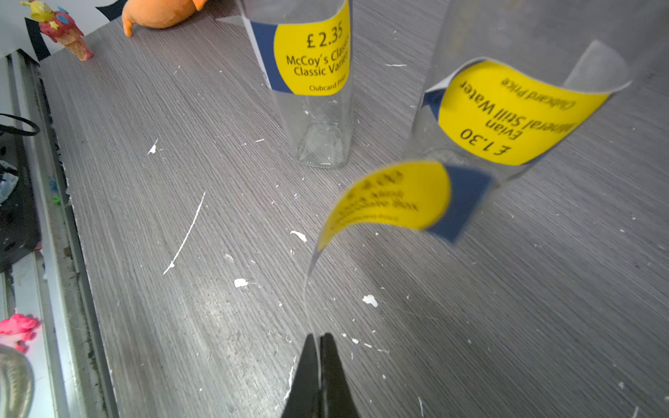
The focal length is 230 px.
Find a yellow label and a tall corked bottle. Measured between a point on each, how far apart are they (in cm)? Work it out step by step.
Yellow label: pixel (312, 47), depth ≈ 12.2 cm
Tall corked bottle: pixel (298, 31), depth ≈ 11.6 cm
Difference in the image plane ≈ 0.8 cm
Depth difference = 12.2 − 11.6 = 0.6 cm
Distance = √(difference in the image plane² + depth difference²) = √(0.8² + 0.6²) = 1.0 cm
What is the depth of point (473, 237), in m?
0.18
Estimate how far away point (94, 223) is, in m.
0.24
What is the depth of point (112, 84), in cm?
32.7
